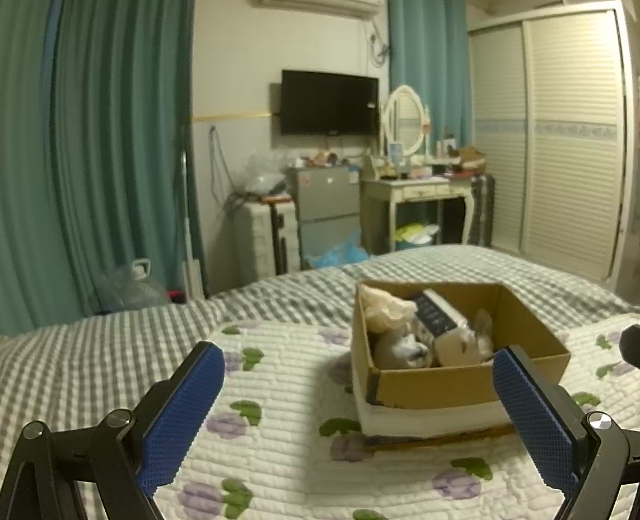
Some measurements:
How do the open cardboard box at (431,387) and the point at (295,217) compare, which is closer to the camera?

The open cardboard box at (431,387), by the look of it.

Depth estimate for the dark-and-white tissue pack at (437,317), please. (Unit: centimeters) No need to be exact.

I'd estimate 37 centimeters.

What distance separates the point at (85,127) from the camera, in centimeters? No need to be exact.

It's about 160 centimeters away.

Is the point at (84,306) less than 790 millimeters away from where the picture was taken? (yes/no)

No.

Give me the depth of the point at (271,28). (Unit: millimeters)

Estimated at 1867 millimeters.

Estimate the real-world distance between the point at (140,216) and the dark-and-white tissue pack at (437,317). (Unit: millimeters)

About 1983 millimeters apart.

